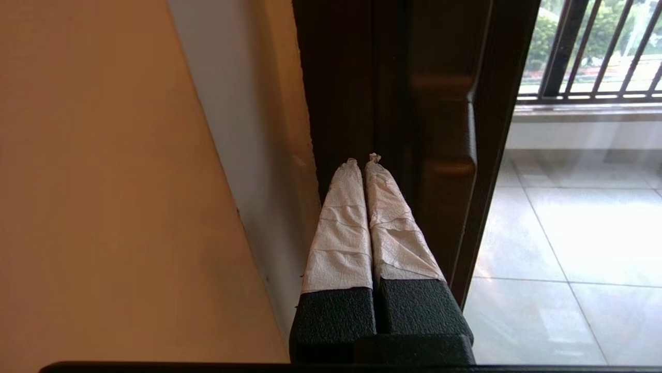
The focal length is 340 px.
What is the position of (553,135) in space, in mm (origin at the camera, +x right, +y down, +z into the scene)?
(1234, -316, 1840)

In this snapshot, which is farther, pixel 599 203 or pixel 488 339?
pixel 599 203

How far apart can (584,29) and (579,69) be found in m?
0.203

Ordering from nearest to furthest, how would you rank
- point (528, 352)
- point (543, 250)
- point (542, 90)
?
point (528, 352) → point (543, 250) → point (542, 90)

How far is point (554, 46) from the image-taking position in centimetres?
167.7

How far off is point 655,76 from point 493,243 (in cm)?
124.7

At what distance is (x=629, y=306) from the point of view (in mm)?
1208

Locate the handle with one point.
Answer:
(445, 155)

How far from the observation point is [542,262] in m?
1.392

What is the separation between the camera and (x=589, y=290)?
4.169 ft

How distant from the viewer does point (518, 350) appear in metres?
1.126

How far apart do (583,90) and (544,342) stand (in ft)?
4.577

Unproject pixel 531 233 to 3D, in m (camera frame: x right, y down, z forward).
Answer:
(0.914, 0.189, 1.516)

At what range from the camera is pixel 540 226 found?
1.547 m

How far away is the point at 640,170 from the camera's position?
1.756 meters

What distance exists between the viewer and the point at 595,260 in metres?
1.374

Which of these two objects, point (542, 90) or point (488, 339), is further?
point (542, 90)

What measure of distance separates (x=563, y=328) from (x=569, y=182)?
90.5 centimetres
